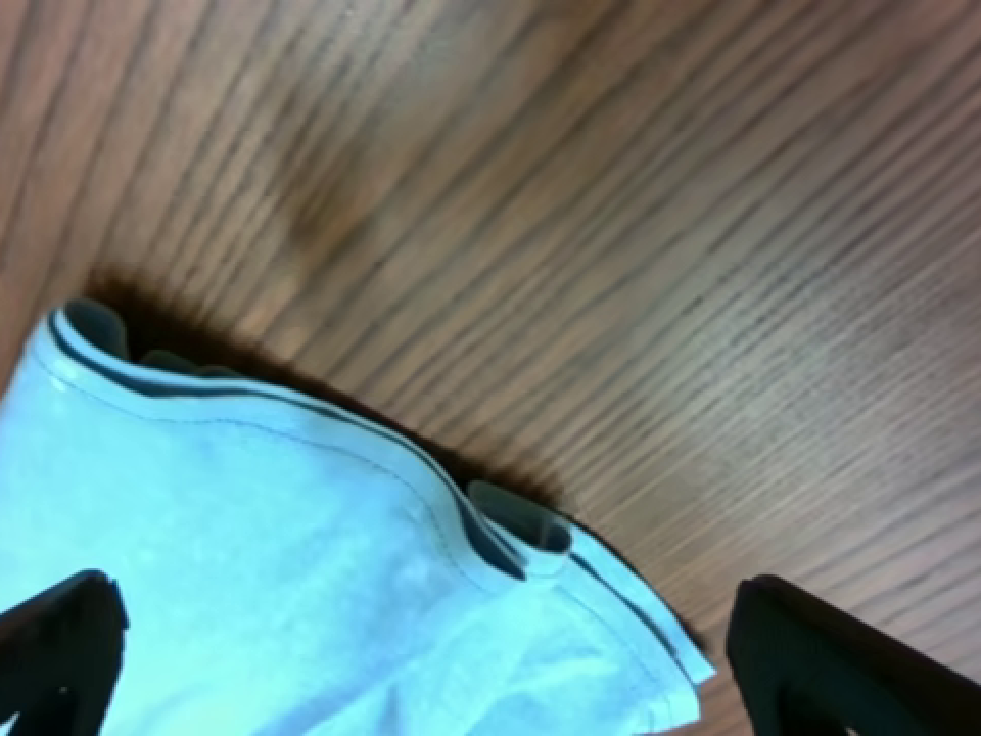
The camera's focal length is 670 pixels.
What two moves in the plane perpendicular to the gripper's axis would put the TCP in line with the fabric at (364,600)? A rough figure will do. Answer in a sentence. Shift 0.02m to the left and 0.08m down.
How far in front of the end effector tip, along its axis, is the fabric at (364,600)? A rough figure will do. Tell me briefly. Still 0.08m.
